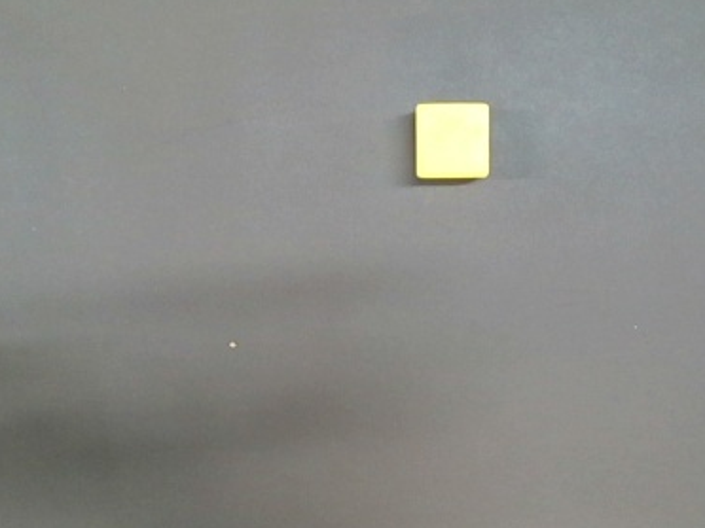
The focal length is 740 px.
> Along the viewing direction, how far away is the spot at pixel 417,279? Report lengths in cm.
55.6
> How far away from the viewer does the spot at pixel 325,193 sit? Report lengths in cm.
55.5
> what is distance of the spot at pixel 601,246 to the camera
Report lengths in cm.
54.0
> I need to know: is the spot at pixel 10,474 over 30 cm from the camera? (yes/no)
yes
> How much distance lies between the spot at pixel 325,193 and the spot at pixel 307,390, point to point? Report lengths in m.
0.153
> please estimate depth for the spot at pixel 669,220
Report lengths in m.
0.533
